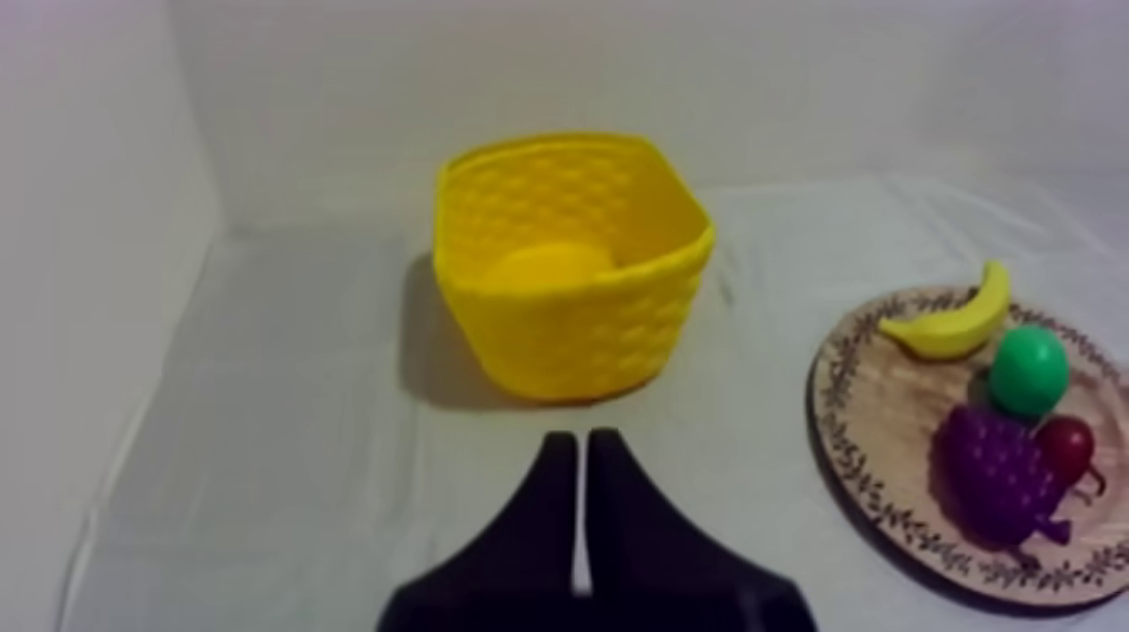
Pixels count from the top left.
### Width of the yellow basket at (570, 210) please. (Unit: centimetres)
Around 17.3 centimetres.

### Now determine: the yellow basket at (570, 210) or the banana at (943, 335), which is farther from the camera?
The yellow basket.

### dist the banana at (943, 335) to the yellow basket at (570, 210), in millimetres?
Around 352 millimetres.

